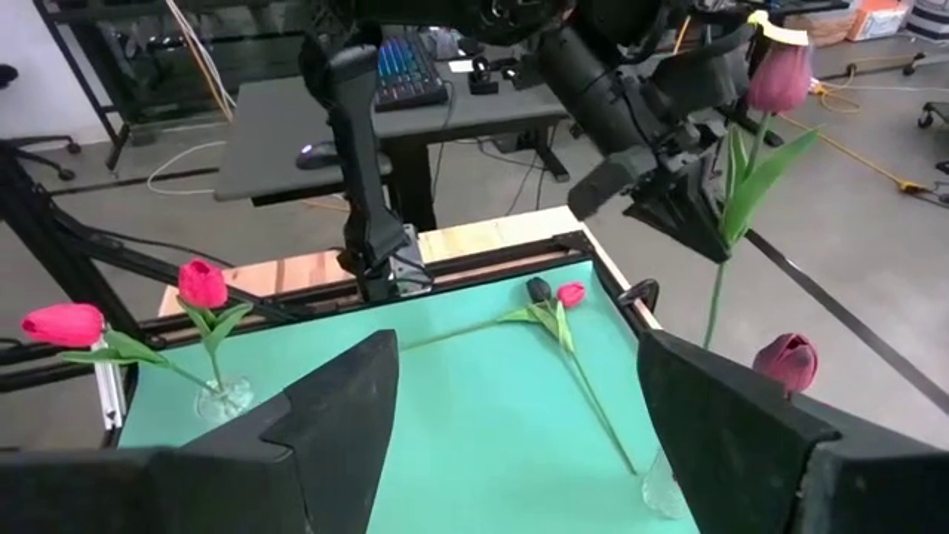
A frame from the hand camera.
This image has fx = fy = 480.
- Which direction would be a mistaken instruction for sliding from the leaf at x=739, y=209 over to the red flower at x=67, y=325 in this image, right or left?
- Right
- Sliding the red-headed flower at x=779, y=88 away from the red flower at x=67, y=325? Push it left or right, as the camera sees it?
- Right
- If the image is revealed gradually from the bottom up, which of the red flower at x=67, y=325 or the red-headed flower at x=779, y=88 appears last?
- The red-headed flower
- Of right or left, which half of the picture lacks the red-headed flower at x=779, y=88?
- Left
